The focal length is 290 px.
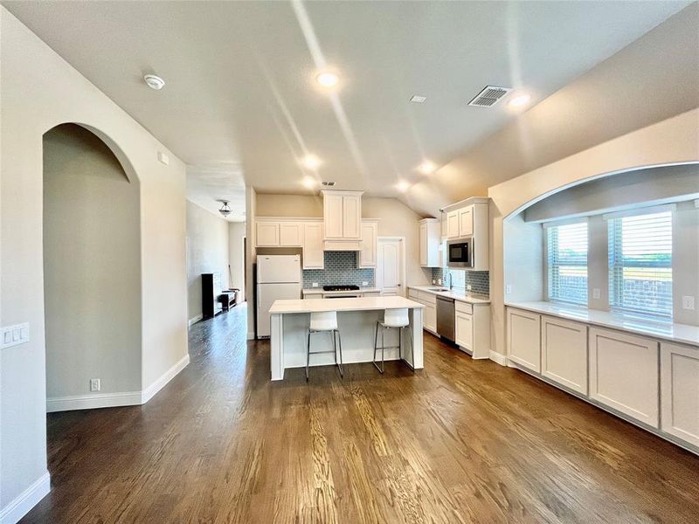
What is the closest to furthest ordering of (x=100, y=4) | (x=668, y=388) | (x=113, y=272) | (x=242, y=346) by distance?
(x=100, y=4) < (x=668, y=388) < (x=113, y=272) < (x=242, y=346)

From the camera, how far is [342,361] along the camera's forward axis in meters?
4.18

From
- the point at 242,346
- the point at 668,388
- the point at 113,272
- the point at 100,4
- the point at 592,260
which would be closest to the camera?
the point at 100,4

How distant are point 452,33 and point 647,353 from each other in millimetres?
2878

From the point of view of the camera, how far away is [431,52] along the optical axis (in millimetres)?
1975

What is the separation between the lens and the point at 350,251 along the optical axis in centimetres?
611

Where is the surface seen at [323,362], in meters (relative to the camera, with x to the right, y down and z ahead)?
(-0.36, 1.42, 4.11)

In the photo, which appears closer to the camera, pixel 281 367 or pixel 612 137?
pixel 612 137

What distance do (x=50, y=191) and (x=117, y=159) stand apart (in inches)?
26.1

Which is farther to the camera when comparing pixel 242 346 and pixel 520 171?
pixel 242 346

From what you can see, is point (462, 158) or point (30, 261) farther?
point (462, 158)

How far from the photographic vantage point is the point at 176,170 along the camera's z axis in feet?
12.7

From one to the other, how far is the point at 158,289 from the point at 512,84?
396 cm

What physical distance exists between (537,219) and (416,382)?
2715 millimetres

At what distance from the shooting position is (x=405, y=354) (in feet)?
13.9

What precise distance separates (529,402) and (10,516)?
13.0ft

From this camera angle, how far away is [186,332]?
4.15 metres

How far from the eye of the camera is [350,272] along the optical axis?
632cm

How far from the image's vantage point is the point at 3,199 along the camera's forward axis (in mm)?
1596

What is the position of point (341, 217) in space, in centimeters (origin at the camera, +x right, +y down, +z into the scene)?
(-16, -86, 570)

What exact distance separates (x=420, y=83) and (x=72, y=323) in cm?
383

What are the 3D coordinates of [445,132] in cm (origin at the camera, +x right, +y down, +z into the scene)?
(106, -144, 324)

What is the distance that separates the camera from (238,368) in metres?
4.06
